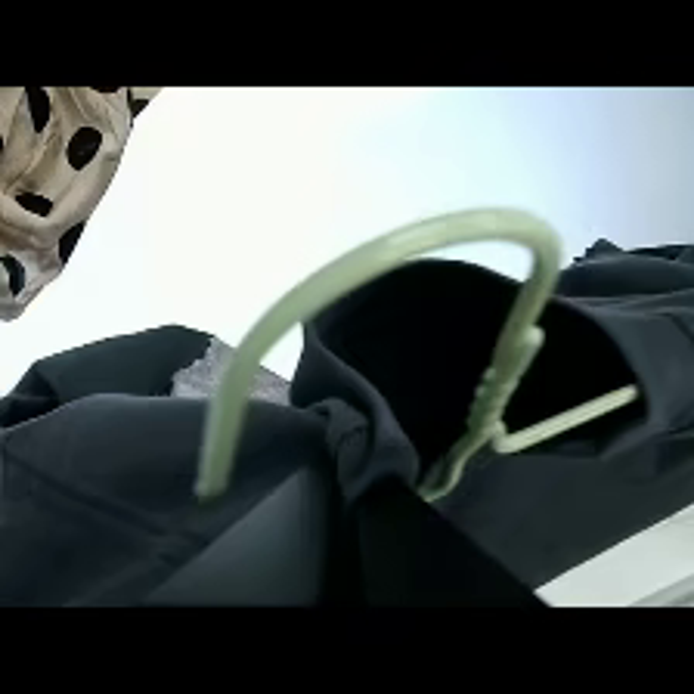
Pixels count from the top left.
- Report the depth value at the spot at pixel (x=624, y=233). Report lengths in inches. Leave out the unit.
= 23.1
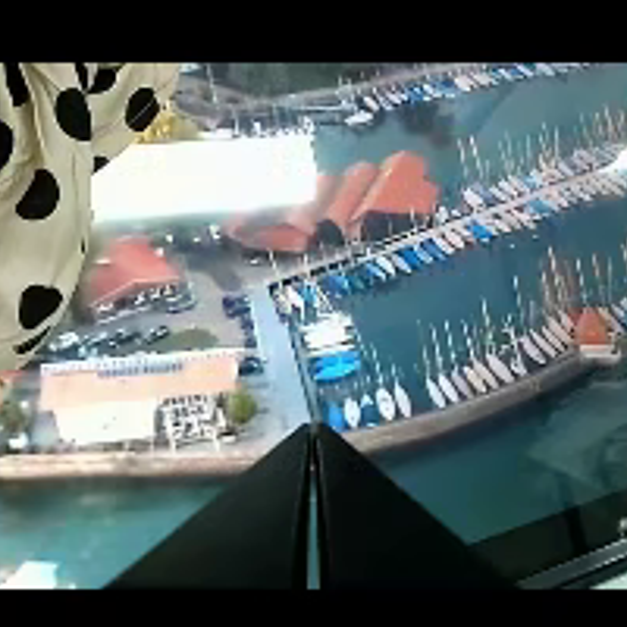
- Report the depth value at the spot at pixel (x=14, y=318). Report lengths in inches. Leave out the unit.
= 16.2
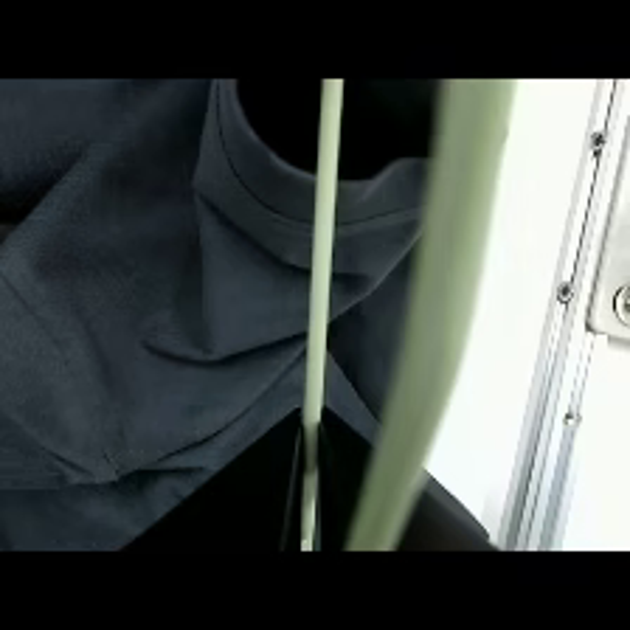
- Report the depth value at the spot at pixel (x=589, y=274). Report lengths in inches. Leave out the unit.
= 11.5
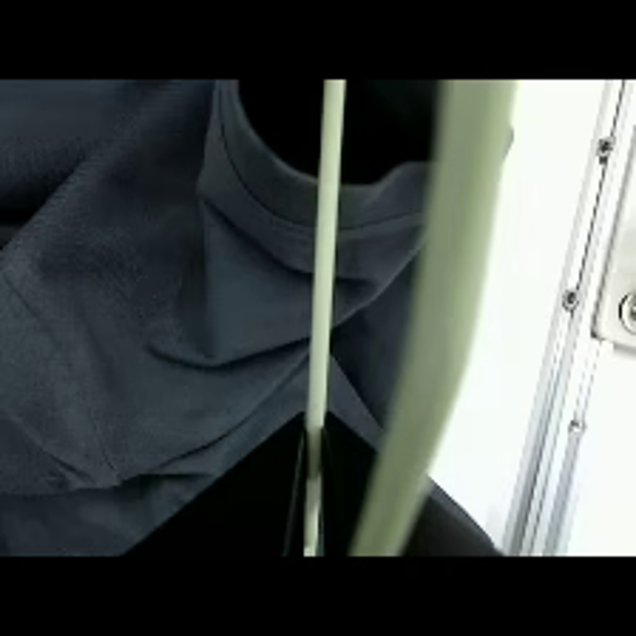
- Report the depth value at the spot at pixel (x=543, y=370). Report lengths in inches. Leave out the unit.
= 11.6
